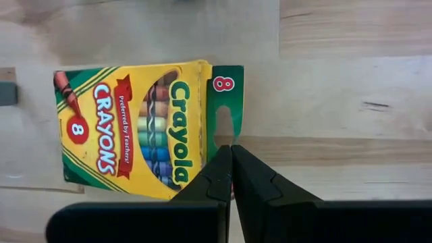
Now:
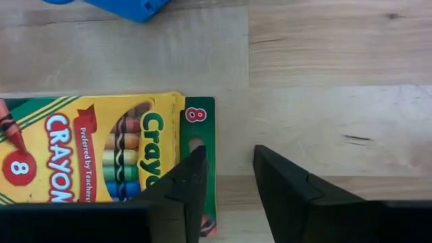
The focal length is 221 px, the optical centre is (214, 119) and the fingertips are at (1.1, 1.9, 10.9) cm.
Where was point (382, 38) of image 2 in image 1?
[404, 11]
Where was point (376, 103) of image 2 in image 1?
[397, 73]
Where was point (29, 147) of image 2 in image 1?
[83, 112]
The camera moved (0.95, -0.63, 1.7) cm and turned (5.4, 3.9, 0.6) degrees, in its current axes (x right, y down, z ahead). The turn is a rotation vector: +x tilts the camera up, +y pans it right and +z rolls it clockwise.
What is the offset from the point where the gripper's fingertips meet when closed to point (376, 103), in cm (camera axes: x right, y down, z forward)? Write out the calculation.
Match in image 1: (397, 73)
Lens distortion: small
With the camera's turn undone = (397, 73) rotated by (-5.4, -3.9, -0.6) degrees = (370, 94)
Parallax in y = 94 - 103 = -9 px, too small to triangulate
Depth by eye ≈ 10.4 cm
Right of the camera = (x - centre x) * depth / focal length = (376 - 214) * 10.4 / 221 = 7.6 cm
Down from the camera = (y - centre y) * depth / focal length = (103 - 119) * 10.4 / 221 = -0.8 cm
From the fingertips = (right, down, depth) - fingertips = (7.6, -0.8, 10.4) - (1.1, 1.9, 10.9) = (6.5, -2.7, -0.5) cm
Is that point where the fingertips would close? no
